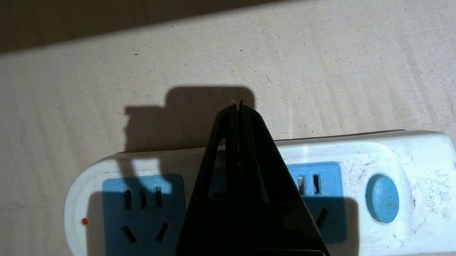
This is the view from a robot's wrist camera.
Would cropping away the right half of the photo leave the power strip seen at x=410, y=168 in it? no
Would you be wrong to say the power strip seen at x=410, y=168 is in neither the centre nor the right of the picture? yes
